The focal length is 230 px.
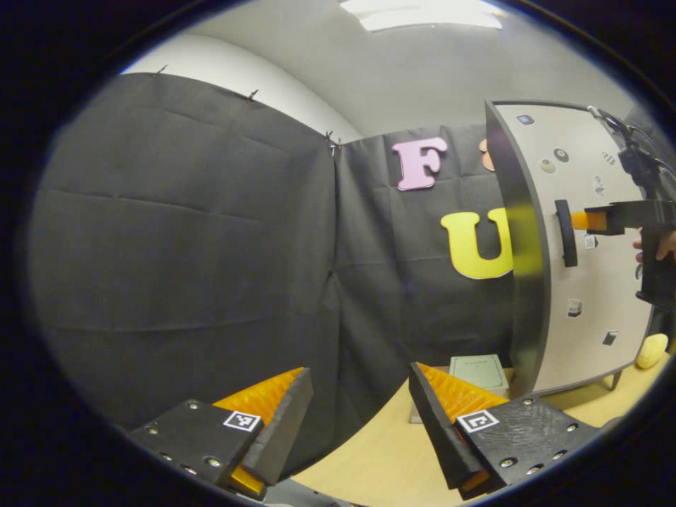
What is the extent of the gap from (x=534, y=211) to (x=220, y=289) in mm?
840

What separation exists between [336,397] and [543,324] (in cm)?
93.8

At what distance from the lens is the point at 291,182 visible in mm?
936

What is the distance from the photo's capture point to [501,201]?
0.775 metres

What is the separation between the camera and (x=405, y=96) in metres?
1.784

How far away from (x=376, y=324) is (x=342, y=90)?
2.483 m

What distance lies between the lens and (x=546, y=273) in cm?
30.5

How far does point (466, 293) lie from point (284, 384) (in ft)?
2.830

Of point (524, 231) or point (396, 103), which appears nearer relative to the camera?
point (524, 231)

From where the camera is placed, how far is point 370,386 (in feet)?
2.952

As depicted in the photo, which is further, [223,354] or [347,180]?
[347,180]

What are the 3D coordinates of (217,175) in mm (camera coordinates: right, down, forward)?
(-422, -302, 658)

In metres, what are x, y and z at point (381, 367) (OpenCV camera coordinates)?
(0.186, 0.592, 0.895)

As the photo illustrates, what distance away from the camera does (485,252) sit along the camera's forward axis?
2.533ft

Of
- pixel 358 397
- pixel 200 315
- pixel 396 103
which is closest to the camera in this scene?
pixel 200 315

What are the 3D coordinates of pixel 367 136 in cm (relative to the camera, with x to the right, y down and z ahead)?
(35.4, -179.9, 264.2)

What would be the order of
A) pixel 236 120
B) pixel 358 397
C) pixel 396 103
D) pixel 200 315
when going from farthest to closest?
pixel 396 103 > pixel 358 397 > pixel 236 120 > pixel 200 315

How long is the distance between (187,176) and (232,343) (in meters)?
0.607

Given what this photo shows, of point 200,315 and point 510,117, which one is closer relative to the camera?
point 510,117

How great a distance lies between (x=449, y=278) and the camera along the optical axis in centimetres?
82.9

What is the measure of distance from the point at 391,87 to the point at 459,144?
59.10 inches

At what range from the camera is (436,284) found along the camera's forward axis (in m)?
0.852

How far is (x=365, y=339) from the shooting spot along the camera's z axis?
0.944 meters
